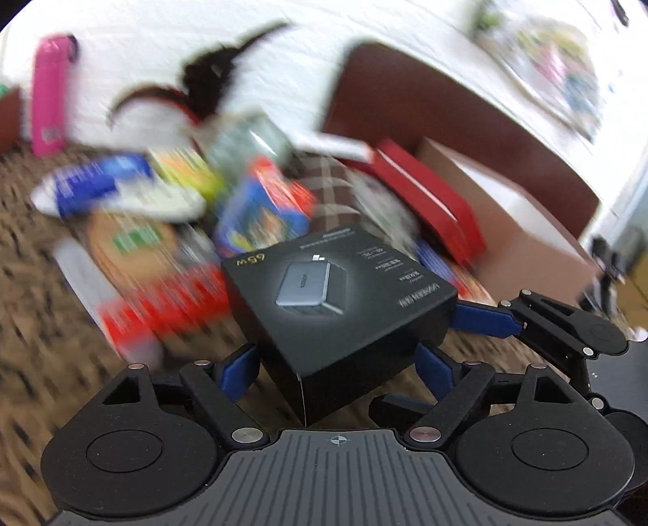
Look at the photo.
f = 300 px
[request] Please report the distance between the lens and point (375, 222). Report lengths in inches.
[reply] 12.1 inches
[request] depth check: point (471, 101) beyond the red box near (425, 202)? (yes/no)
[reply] Yes
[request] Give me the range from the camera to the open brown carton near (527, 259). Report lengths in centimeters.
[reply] 30.8 centimeters
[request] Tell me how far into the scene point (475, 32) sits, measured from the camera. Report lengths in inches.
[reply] 13.2 inches
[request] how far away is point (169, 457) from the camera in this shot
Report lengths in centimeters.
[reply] 4.8 centimeters
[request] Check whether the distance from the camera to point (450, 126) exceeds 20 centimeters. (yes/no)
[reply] Yes
